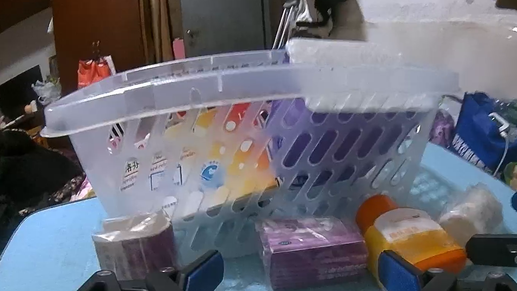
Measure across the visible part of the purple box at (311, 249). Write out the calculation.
Real size ≈ 4.4 cm
Edges: (308, 217), (316, 284)
Apparent size = √((316 − 308)² + (284 − 217)²) = 67 px
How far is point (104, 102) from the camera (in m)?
0.112
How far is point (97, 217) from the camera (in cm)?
24.5
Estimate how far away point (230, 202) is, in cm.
17.6
